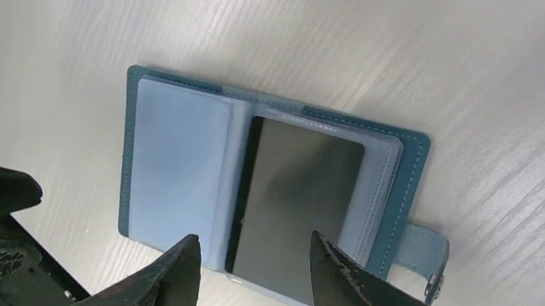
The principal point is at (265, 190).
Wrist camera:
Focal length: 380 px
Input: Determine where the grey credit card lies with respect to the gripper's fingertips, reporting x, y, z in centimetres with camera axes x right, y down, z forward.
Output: (2.0, -2.9, 2.9)
